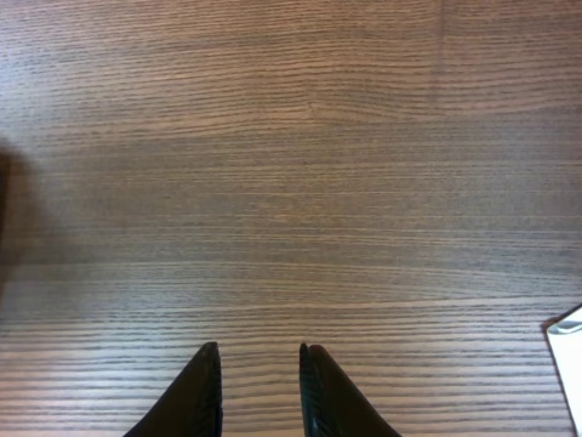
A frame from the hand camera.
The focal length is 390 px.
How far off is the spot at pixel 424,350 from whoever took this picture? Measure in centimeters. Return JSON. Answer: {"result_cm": 27.9}
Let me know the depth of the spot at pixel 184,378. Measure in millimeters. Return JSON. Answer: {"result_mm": 72}
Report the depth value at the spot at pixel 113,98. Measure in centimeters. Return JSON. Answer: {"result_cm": 24.2}
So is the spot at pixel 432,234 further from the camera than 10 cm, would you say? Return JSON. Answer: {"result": true}
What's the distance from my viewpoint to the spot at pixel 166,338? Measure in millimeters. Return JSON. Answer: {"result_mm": 281}
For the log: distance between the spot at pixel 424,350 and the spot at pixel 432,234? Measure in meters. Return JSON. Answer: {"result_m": 0.083}
